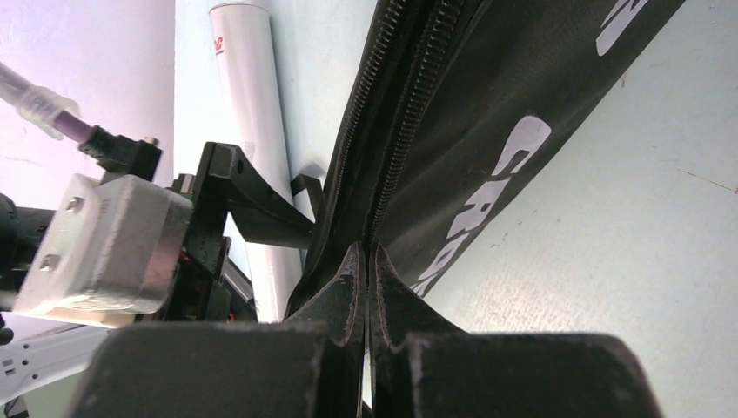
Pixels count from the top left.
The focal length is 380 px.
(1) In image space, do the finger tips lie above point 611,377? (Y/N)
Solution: Y
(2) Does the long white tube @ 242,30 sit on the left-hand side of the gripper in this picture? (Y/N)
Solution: Y
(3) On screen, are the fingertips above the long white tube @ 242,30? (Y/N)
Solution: N
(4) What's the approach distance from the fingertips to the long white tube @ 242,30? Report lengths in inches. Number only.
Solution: 13.0
